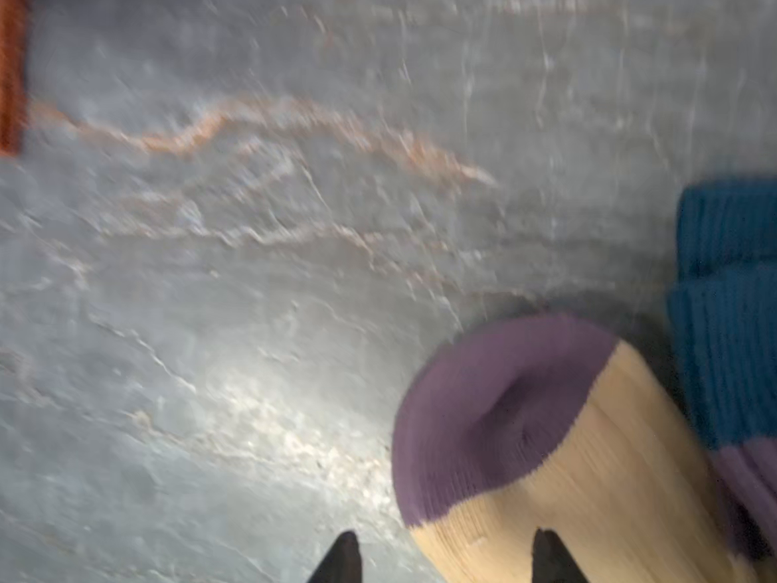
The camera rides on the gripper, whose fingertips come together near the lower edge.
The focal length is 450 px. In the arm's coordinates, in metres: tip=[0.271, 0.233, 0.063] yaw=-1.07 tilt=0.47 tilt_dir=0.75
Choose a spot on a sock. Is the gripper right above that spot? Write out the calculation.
Sock: at (543, 435)
Spot straight below the gripper: (459, 496)
Offset right in the image ~ 0.023 m
Offset up in the image ~ 0.017 m
Image right, in the arm's axes = (cos(yaw), sin(yaw)) = (cos(-1.07), sin(-1.07)) = (0.480, -0.877)
Image up, in the arm's axes = (-sin(yaw), cos(yaw)) = (0.877, 0.480)
Move = offset right * image right + offset up * image up = 0.023 * (0.480, -0.877) + 0.017 * (0.877, 0.480) = (0.026, -0.012) m
Goal = tip + move = (0.271, 0.233) + (0.026, -0.012) = (0.297, 0.221) m
Length of the move = sqrt(0.026**2 + (-0.012)**2) = 0.029 m
Lined up (within 0.02 m)? 0.029 >= 0.02, so no
